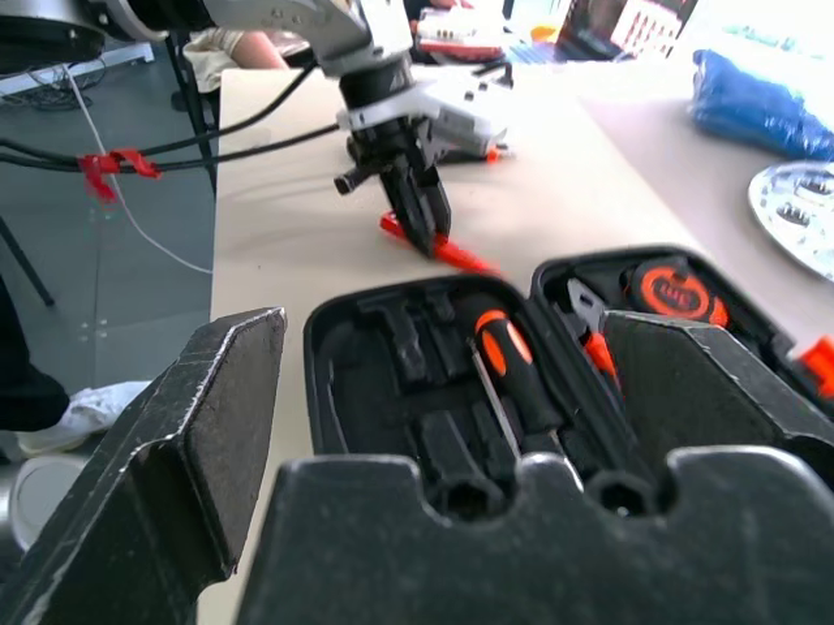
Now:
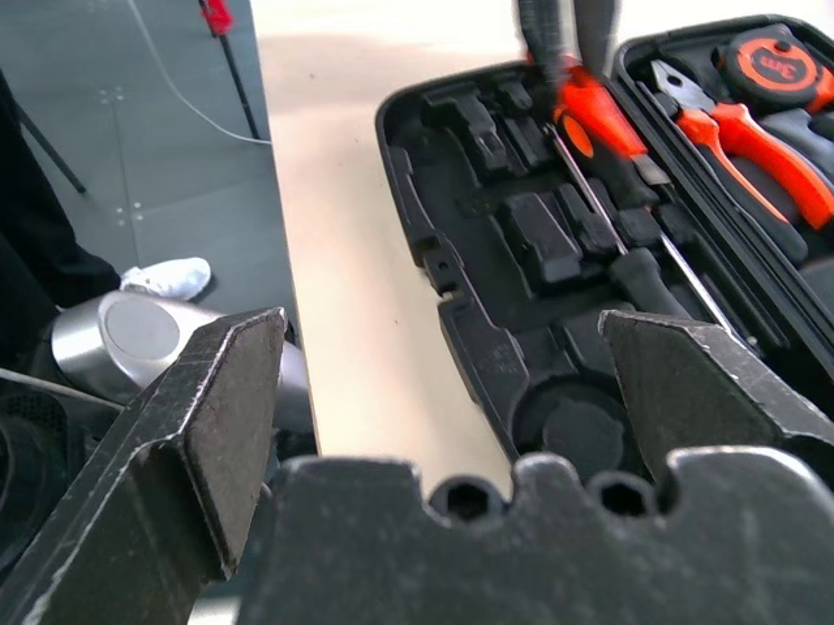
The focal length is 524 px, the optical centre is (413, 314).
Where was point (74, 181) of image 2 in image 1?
[44, 294]
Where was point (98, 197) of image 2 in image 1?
[65, 311]
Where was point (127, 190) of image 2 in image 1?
[95, 307]
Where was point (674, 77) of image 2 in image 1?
[586, 297]
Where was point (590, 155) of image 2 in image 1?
[504, 374]
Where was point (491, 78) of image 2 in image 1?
[421, 289]
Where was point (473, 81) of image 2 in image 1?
[404, 291]
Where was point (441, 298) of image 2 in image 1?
hidden
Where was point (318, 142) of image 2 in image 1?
hidden
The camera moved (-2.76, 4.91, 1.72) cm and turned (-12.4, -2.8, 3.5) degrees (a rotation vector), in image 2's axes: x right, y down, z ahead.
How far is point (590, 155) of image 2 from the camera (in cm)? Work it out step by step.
Same point in image 1: (504, 374)
Lens distortion: small
With the camera's turn undone = (504, 374) rotated by (12.4, 2.8, -3.5) degrees = (531, 254)
Shift in y = 254 - 155 = 99 px
Pixels from centre = 254 - 314 = -60 px
Depth = (focal length × move down - pixels from centre × move ahead) / shift = (524 × 4.91 - (-60) × 1.72) / 99 = (2572.84 - (-103.2)) / 99 = 2676.04 / 99 = 27.0 cm
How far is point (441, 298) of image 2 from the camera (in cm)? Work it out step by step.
Same point in image 1: hidden, so can't triangulate
Depth ≈ 23.7 cm
